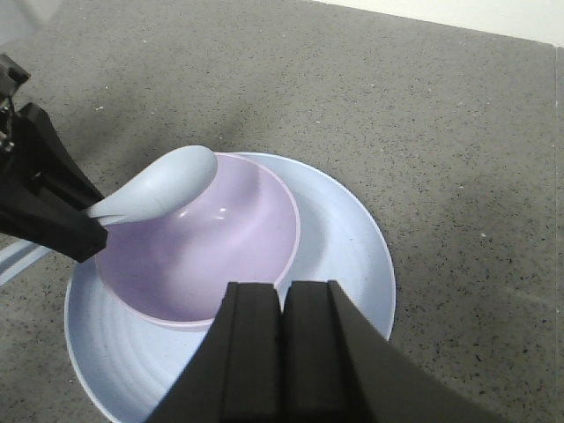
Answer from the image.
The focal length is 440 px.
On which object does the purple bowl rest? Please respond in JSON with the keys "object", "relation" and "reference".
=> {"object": "purple bowl", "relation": "on", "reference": "light blue plate"}
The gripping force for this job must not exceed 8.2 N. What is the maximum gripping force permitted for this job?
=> The maximum permitted gripping force is 8.2 N.
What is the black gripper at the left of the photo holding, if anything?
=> A pale spoon
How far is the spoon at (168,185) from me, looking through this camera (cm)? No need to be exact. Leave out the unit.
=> 25
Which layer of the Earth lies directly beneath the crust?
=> The mantle lies directly beneath the Earth's crust.
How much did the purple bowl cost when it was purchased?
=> The price of the bowl cannot be determined from the photo.
